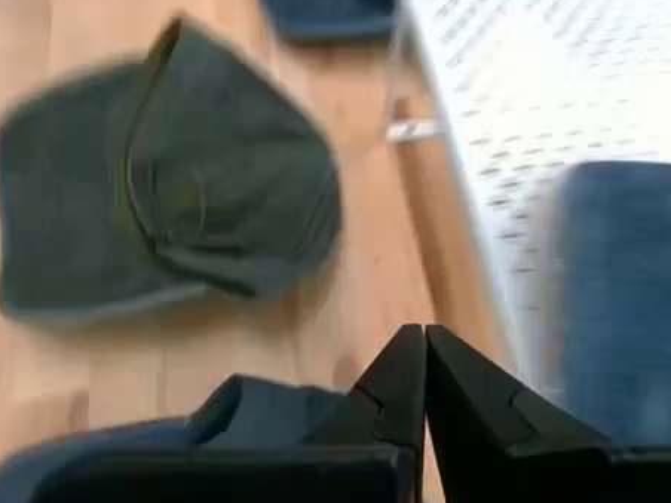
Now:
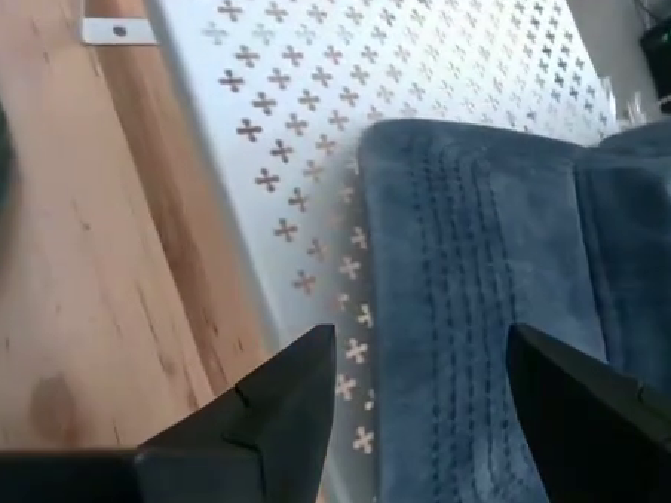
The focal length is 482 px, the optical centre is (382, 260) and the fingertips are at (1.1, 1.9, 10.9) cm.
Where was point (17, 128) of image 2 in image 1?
[344, 195]
